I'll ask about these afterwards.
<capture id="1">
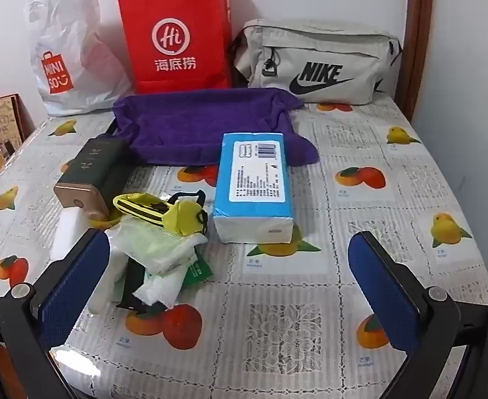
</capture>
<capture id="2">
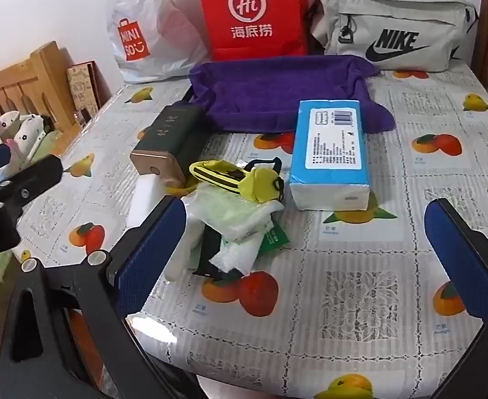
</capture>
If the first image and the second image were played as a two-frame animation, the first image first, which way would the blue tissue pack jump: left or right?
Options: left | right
right
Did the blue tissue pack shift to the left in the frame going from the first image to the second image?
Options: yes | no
no
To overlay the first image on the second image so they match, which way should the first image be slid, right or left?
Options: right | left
right
